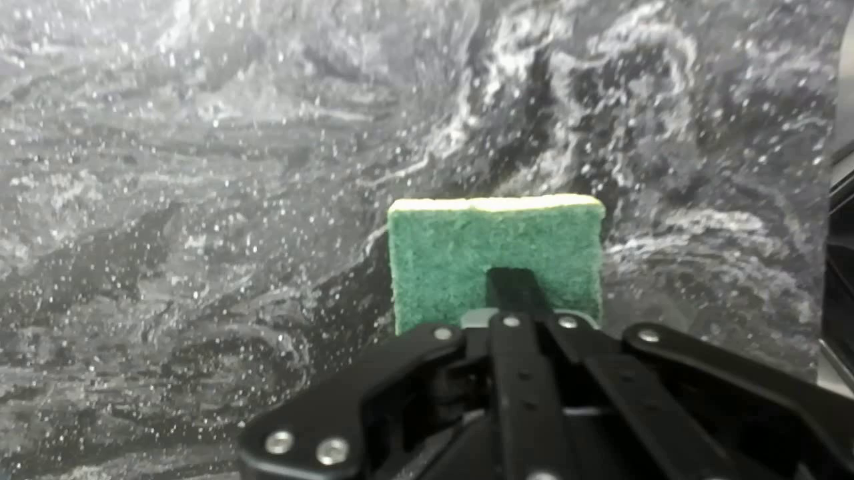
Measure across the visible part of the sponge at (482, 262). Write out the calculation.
Real size ≈ 7.0 cm
Opposite edges: (389, 267), (601, 257)
Apparent size = sqrt((601 - 389)^2 + (267 - 257)^2) = 212 px
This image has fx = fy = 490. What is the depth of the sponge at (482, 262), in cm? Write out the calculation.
Distance from the camera = focal length * real size / apparent size = 490 * 7.0 / 212 = 16.2 cm
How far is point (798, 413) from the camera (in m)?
0.095
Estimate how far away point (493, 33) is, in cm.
15.3
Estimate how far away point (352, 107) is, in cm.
16.5
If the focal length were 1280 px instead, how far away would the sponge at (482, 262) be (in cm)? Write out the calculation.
Distance from the camera = focal length * real size / apparent size = 1280 * 7.0 / 212 = 42.3 cm
